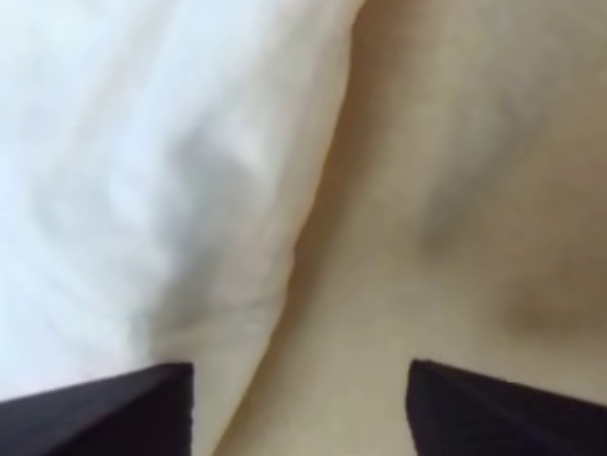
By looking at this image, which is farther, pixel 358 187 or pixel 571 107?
pixel 358 187

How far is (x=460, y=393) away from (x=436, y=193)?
40mm

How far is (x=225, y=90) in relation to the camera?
0.11 meters

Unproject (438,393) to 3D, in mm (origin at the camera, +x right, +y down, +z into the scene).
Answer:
(19, 23, 96)

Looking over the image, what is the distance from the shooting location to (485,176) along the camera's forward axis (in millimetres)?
112

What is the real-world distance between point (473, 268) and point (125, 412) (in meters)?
0.07

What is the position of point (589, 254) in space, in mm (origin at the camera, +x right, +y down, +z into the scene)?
(47, 5, 109)

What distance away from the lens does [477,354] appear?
0.12m

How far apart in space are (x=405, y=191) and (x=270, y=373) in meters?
0.05

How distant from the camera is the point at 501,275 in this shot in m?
0.12

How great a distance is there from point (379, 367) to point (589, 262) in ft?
0.15

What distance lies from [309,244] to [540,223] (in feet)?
0.14

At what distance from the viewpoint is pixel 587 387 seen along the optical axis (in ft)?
0.39

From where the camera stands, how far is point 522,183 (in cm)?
11.0

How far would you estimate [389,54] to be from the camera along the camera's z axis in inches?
4.40

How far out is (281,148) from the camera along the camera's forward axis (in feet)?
0.36

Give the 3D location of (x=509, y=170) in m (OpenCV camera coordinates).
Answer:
(0.033, -0.009, 0.110)

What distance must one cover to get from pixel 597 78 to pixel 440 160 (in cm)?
3.0

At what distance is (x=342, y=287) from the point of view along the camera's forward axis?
132mm
